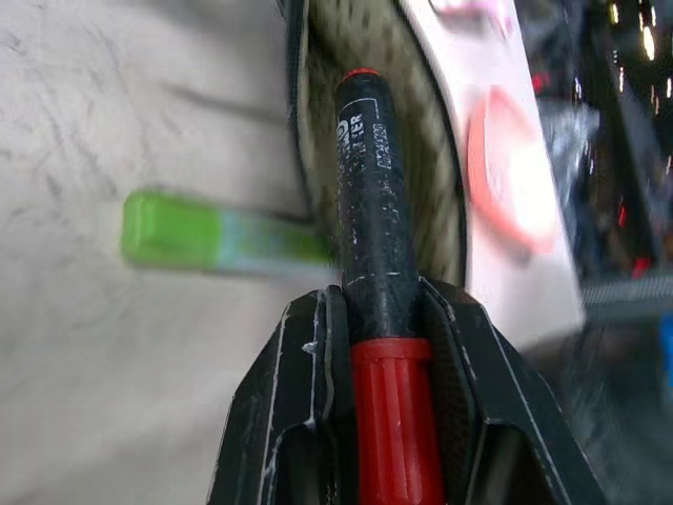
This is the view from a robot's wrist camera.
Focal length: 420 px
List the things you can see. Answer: A black and red marker, a green object with a pale label, an open fabric pouch, a pink oval object on a white surface, and black gripper jaws.
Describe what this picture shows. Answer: A black gripper holds a black marker with a red end above a pale surface, with an open pouch, a blurry green object and a pink oval item behind it.
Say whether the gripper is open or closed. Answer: Closed around a marker
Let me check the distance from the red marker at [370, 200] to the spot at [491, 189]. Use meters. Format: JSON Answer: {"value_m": 0.323}
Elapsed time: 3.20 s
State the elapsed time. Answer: 3.20 s
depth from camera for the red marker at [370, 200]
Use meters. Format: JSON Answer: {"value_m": 0.101}
